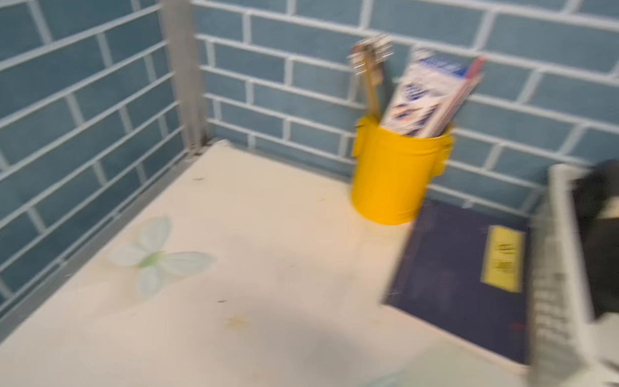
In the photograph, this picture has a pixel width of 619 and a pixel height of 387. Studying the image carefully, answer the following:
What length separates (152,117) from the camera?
50.0 cm

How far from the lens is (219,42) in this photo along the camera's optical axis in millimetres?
495

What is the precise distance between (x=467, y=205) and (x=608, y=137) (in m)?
0.16

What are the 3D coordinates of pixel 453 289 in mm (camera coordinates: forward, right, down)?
(362, 154, 97)

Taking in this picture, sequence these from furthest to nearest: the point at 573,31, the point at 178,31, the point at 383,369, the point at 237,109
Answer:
the point at 237,109 → the point at 178,31 → the point at 573,31 → the point at 383,369

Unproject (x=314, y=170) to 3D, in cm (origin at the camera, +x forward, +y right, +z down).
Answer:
(53.6, 0.6, -3.3)

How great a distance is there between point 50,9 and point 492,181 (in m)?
0.54

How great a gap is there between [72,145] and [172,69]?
18.5cm

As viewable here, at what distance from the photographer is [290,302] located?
0.34 m

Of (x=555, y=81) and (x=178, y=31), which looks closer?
(x=555, y=81)

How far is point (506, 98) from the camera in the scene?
0.40 m

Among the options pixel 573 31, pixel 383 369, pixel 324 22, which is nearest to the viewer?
pixel 383 369

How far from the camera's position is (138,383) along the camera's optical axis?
0.887 ft

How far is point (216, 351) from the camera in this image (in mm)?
296

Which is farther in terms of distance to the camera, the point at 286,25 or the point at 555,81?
the point at 286,25

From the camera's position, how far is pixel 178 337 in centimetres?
30.3

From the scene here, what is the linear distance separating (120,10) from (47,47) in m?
0.10

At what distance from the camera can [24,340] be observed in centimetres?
28.7

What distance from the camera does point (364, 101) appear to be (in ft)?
1.51

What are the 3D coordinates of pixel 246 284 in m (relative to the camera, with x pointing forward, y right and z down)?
(0.349, -0.068, 0.092)

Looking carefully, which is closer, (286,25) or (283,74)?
(286,25)

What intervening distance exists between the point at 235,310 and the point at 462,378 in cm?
21.7

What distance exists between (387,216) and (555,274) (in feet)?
0.57
